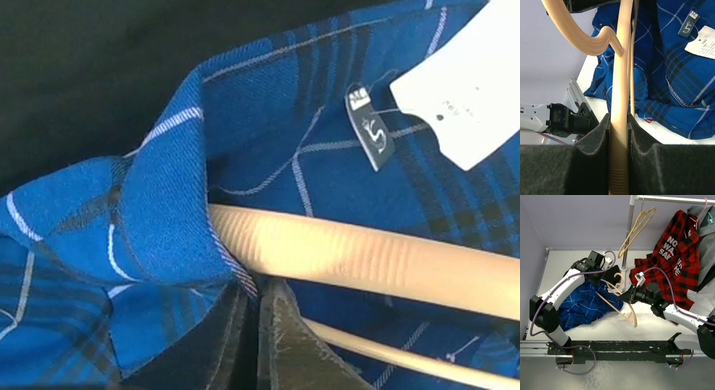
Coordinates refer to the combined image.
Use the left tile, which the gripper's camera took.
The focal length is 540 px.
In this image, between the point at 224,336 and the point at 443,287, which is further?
the point at 443,287

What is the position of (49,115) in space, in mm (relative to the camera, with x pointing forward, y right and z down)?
(246, -94, -36)

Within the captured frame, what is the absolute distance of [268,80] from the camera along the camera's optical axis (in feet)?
0.59

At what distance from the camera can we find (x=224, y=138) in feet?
0.61

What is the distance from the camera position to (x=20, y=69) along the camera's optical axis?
0.801ft

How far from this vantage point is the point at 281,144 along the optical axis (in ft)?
0.69

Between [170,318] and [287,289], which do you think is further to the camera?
[170,318]

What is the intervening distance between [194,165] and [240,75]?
46 millimetres

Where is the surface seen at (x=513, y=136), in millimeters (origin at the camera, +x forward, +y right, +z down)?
(210, 102, -24)

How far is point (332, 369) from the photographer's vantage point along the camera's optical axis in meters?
0.08

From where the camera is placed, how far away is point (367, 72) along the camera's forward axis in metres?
0.21

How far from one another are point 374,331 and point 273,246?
0.12 meters

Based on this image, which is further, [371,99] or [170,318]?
[170,318]

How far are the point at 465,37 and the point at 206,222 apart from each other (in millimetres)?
157

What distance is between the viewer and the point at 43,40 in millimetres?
242

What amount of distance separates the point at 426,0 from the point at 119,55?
0.437ft

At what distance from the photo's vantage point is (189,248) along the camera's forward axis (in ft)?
0.45
